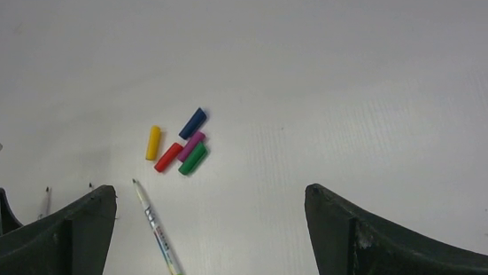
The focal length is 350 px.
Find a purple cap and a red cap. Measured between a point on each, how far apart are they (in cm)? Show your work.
Purple cap: pixel (199, 136), depth ~ 40.1 cm
Red cap: pixel (175, 149), depth ~ 41.1 cm
Gap across the image ~ 3.2 cm
Depth gap = 41.1 - 40.1 = 1.0 cm
Straight-line distance = sqrt(gap across the image**2 + depth gap**2) = sqrt(3.2**2 + 1.0**2) = 3.4 cm
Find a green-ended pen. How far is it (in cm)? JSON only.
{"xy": [166, 247], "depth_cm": 38.1}
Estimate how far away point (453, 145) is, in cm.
30.7
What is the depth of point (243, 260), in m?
0.352
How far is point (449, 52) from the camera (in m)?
0.328
